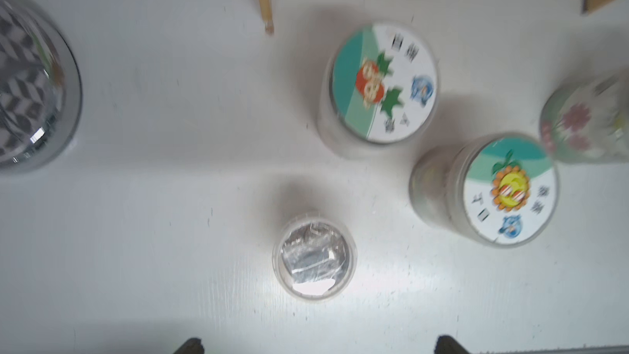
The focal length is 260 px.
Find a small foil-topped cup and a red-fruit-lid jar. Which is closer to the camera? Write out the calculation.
Small foil-topped cup: pixel (314, 257), depth ≈ 21.3 cm
Red-fruit-lid jar: pixel (383, 83), depth ≈ 18.2 cm
Depths: 18.2 < 21.3
Answer: red-fruit-lid jar
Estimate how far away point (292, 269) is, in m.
0.212
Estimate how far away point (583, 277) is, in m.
0.303
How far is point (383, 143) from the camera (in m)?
0.185
